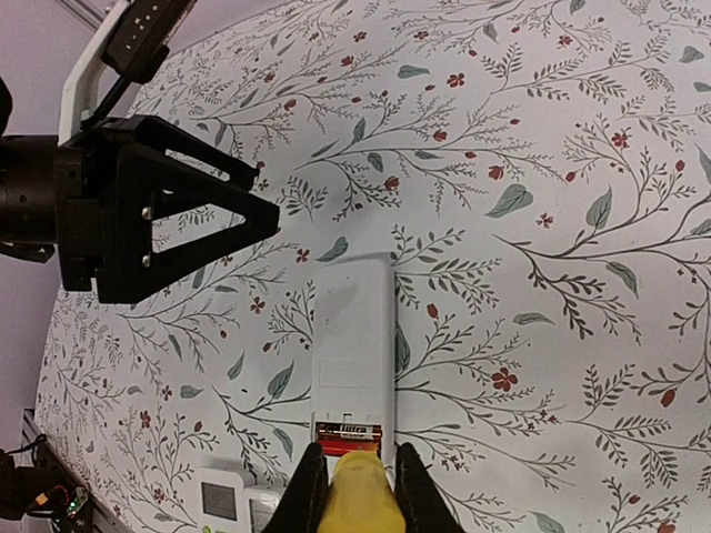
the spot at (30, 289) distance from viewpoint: 0.481 metres
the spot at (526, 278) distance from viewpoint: 0.215 metres
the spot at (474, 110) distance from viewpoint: 0.268 metres
